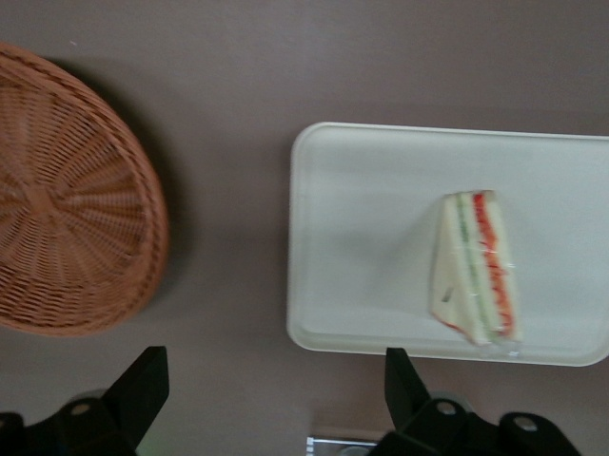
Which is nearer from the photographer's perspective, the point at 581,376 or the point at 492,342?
the point at 492,342

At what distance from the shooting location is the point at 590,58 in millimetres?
319

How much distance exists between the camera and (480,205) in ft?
1.17

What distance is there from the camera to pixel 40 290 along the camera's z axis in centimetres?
42.3

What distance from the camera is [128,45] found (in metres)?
0.34

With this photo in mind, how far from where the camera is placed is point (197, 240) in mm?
409

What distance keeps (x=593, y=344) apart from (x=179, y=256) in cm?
48.8

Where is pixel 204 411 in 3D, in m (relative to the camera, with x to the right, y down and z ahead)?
(-0.142, 0.247, 0.507)

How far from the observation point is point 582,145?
1.135 ft

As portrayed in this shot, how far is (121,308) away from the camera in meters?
0.39

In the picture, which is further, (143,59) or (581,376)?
(581,376)

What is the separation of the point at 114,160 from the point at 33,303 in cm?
19.9

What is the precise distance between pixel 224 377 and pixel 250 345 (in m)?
0.07

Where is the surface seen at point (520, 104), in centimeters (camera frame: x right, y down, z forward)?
(19.6, -11.8, 33.7)

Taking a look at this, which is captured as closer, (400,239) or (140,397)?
(140,397)

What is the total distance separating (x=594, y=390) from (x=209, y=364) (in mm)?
481

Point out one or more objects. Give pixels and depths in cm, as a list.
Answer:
- tray (362, 247): 39.8 cm
- basket (67, 247): 41.1 cm

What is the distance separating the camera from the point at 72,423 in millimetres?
96
